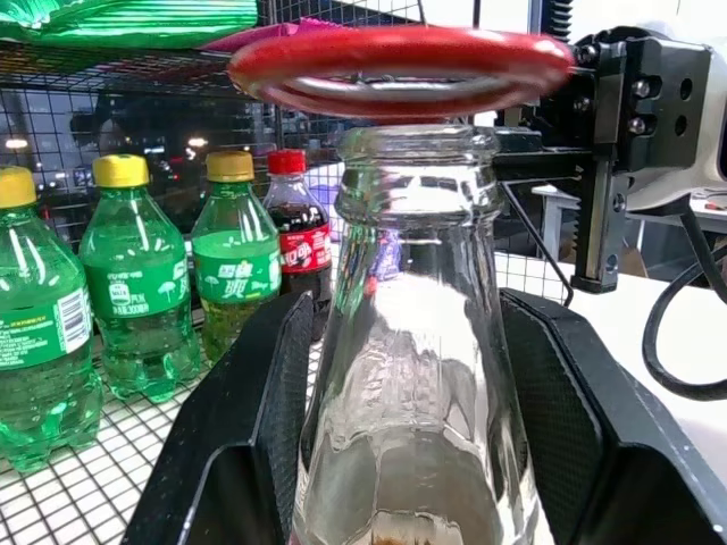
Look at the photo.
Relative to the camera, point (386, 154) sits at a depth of 7.7cm.
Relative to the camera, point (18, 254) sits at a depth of 22.0cm.
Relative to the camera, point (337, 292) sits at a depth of 8.4cm.
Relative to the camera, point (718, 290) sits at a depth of 18.5cm.
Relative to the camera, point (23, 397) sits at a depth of 23.0cm.
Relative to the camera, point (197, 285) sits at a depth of 32.1cm.
